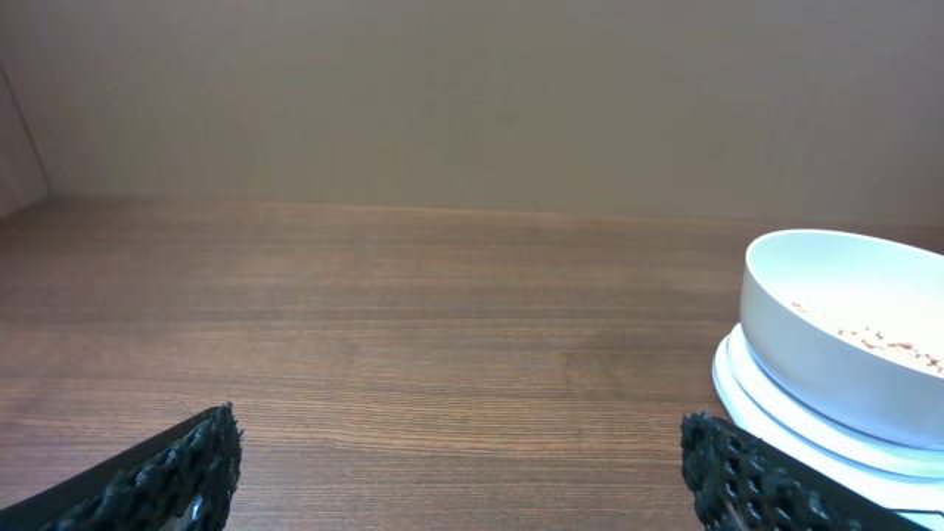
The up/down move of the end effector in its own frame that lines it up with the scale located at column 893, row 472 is 14.2 centimetres down.
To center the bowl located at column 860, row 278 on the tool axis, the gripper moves 28.5 centimetres right and 8.9 centimetres down.
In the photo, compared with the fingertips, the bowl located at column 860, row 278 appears higher.
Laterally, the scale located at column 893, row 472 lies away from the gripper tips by 22.8 centimetres right.
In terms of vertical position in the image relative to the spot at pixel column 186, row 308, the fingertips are further down.
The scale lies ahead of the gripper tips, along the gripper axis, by 11.2 centimetres.
